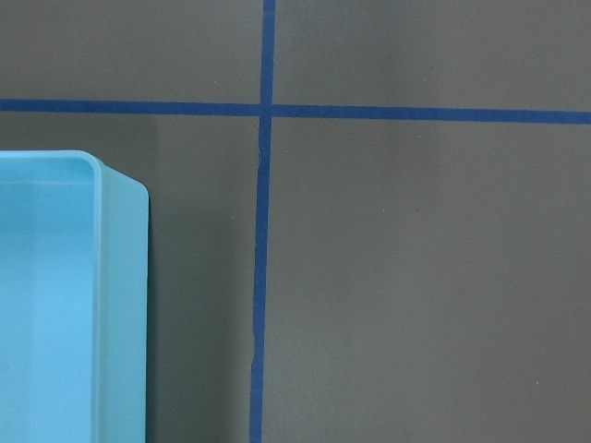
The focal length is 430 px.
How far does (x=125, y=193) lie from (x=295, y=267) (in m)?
0.147

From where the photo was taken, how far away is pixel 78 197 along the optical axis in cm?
35.8

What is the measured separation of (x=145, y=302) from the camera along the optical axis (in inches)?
13.90

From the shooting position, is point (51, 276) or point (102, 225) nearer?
point (102, 225)

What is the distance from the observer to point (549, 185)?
1.179 feet

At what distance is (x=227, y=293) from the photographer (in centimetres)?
36.1

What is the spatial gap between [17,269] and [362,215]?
11.60 inches

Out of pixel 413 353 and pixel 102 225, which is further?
pixel 413 353

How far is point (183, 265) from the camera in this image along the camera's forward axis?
361 mm

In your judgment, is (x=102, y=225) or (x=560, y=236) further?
(x=560, y=236)

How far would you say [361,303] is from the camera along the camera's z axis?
1.181ft

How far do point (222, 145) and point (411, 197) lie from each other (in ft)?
0.545

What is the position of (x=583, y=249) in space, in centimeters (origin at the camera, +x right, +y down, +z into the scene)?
(24.3, 2.5, 35.9)

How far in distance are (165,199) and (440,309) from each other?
251 millimetres

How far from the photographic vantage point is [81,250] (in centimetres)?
35.7

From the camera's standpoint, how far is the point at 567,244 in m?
0.359

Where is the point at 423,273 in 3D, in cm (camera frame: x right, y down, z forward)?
(10.8, 4.5, 36.0)

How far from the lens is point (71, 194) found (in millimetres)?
358

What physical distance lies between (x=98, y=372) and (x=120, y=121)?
0.208 m

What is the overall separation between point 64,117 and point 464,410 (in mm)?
420

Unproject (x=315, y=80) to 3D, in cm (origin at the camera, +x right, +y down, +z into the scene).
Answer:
(1.7, -11.8, 36.1)
